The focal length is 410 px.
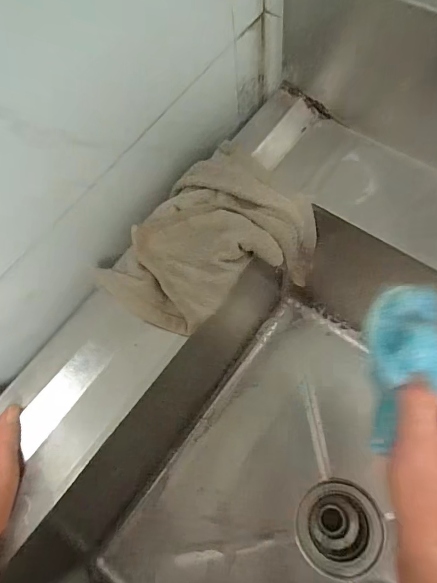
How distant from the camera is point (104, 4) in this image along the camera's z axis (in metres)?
0.444

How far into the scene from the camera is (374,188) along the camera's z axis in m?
0.427

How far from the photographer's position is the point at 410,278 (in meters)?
0.411

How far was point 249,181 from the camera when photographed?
43.3 cm

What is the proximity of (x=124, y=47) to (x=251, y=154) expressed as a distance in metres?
0.200

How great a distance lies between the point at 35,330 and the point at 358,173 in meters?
0.374

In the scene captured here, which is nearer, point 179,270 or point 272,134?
point 179,270

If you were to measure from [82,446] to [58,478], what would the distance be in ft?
0.101

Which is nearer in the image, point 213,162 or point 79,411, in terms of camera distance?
point 79,411

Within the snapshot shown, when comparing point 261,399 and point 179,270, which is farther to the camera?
point 261,399

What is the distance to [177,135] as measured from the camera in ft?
1.417

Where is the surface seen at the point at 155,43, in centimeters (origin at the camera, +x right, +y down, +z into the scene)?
(-7.6, -29.9, 48.8)

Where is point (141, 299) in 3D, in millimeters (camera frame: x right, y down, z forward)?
(-75, 8, 397)

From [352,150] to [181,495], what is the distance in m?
0.523

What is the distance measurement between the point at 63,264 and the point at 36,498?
209 mm

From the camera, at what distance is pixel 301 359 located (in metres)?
0.670

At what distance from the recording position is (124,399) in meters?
0.380

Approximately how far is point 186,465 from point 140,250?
0.376 meters

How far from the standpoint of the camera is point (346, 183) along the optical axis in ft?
1.422

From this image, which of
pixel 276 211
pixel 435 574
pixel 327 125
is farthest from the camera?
pixel 327 125

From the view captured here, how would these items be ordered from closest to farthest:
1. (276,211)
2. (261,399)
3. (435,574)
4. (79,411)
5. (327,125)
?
(435,574)
(79,411)
(276,211)
(327,125)
(261,399)

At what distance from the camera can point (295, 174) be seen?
17.40 inches

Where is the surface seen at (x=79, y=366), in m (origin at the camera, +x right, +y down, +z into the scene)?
(-0.130, 0.070, 0.382)
